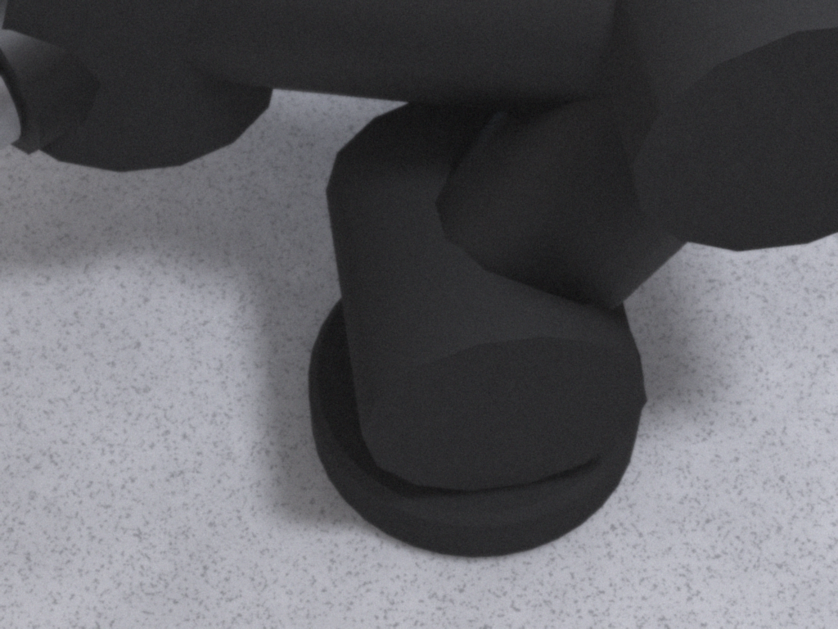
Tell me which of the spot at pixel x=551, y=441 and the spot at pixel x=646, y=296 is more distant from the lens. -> The spot at pixel x=646, y=296.
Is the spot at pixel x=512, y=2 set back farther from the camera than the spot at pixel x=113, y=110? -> No.
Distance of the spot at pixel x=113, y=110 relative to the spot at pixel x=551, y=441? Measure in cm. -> Around 20.6 cm.
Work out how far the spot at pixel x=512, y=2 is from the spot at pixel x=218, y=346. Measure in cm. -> Around 26.9 cm.
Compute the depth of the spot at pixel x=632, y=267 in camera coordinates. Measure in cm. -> Around 61.0 cm.
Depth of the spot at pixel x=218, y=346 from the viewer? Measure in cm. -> Around 77.5 cm.
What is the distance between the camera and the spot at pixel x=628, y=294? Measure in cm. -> Around 63.0 cm.
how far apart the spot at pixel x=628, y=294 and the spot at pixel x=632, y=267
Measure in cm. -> Around 2.2 cm.
